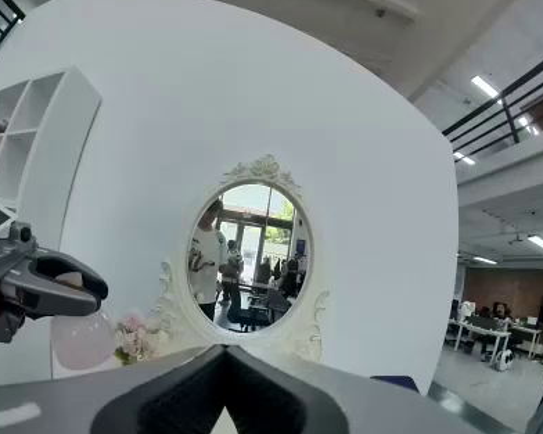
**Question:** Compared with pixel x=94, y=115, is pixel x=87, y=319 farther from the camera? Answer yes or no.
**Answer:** No

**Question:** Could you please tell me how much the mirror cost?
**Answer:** Sorry, I can't tell from the photo.

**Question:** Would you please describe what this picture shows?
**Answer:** An ornate oval mirror stands in front of a white wall, with flowers and a robot arm to its left, a white shelf unit at the far left, and an open office area with desks in the background on the right.

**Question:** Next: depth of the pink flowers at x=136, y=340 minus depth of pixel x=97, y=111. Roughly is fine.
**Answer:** Roughly -393 millimeters

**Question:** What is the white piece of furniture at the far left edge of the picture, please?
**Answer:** A shelf unit with open compartments.

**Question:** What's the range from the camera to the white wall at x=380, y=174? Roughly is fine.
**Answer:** Roughly 857 millimeters

